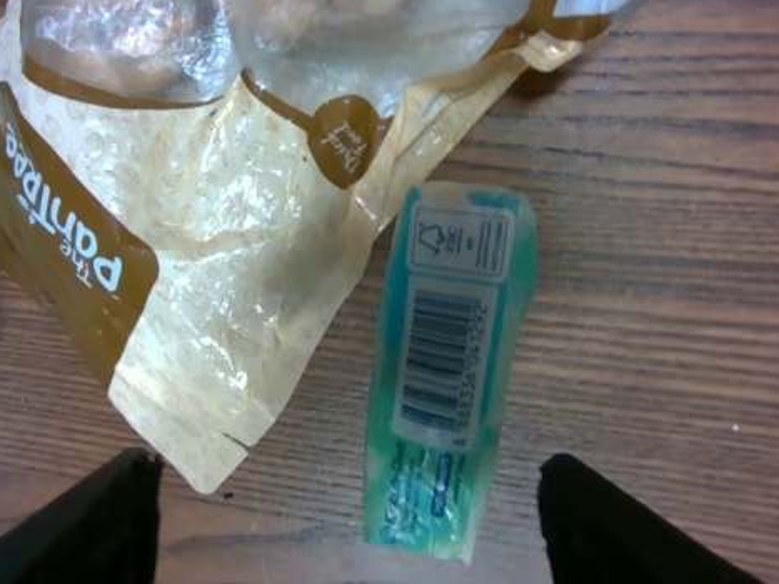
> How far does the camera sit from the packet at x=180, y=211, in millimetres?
129
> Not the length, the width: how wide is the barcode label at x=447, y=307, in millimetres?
16
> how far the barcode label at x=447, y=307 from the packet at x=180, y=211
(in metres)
0.070
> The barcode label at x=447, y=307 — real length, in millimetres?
32
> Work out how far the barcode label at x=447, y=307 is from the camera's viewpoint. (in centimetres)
9.9
